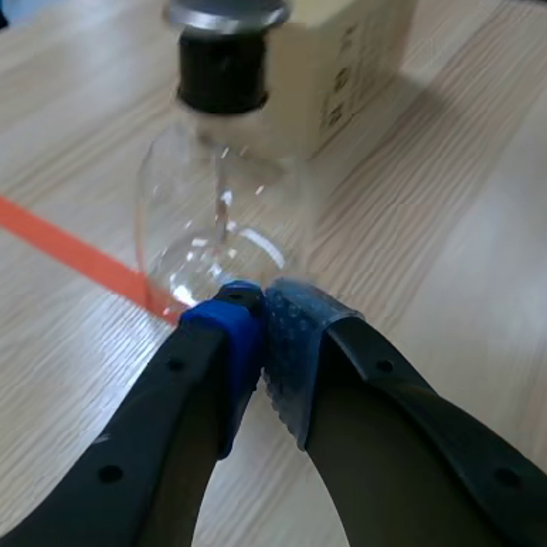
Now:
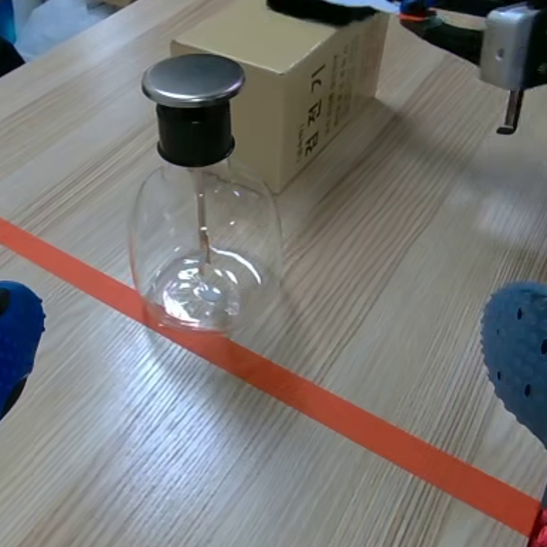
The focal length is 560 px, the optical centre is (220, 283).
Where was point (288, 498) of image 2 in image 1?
[322, 521]
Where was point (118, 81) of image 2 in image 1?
[117, 45]
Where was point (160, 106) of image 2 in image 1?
[185, 40]
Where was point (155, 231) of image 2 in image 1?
[166, 198]
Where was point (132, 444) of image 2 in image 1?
hidden
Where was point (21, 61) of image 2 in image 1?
[6, 22]
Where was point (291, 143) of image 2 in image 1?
[316, 112]
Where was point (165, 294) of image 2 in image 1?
[172, 276]
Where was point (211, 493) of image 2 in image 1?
[230, 514]
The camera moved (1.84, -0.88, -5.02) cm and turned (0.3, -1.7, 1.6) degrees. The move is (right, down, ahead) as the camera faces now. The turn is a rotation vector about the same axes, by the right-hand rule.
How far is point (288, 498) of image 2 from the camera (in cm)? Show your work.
Match in image 1: (322, 521)
Lens distortion: small
With the camera's turn undone = (322, 521) rotated by (-0.3, 1.7, -1.6) degrees = (346, 523)
Parallax in x = 346 - 288 = 58 px
Pixels from centre = 346 - 220 = 126 px
Depth = (focal length * move right - pixels from centre * move ahead) / parallax = (560 * 1.84 - 126 * (-5.02)) / 58 = (1030.4 - (-632.52)) / 58 = 1662.92 / 58 = 28.7 cm
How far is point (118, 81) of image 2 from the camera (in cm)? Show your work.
Match in image 1: (117, 45)
Lens distortion: small
With the camera's turn undone = (117, 45) rotated by (-0.3, 1.7, -1.6) degrees = (128, 52)
Parallax in y = 52 - 81 = -29 px
Pixels from centre = 52 - 283 = -231 px
Depth = (focal length * move down - pixels from centre * move ahead) / parallax = (560 * (-0.88) - (-231) * (-5.02)) / (-29) = (-492.8 - 1159.62) / (-29) = -1652.42 / (-29) = 57.0 cm
